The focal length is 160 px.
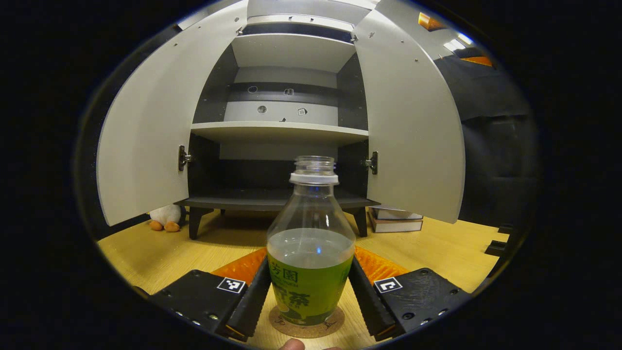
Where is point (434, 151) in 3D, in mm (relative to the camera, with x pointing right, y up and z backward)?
(197, 49, -199)

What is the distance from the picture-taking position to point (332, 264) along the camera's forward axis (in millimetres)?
82

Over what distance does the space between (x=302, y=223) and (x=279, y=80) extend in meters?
0.69

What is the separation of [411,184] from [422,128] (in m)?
0.12

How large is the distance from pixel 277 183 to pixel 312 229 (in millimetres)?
524

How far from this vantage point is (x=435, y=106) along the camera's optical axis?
17.3cm

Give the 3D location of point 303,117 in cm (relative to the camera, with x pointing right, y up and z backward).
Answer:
(-4.4, 27.6, -58.9)

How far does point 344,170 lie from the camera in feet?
1.79

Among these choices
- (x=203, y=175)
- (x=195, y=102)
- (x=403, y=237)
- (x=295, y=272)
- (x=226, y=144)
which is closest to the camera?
(x=295, y=272)

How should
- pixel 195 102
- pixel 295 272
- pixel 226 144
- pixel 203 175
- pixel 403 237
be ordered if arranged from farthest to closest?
pixel 226 144
pixel 403 237
pixel 203 175
pixel 195 102
pixel 295 272

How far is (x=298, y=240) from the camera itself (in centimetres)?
8.7

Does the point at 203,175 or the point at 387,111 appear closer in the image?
the point at 387,111

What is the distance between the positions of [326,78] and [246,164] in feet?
1.81

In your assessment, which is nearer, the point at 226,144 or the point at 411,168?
the point at 411,168

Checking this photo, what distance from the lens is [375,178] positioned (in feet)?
1.20

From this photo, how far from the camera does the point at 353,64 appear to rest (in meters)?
0.41

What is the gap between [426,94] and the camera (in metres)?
0.18

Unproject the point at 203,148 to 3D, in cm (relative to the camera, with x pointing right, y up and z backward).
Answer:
(-31.0, 9.5, -35.2)

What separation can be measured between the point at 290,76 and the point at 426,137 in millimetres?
617

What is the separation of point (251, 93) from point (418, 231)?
89.5 centimetres

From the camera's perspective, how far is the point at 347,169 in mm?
524

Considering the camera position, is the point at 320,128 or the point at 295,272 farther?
the point at 320,128

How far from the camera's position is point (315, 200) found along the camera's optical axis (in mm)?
98
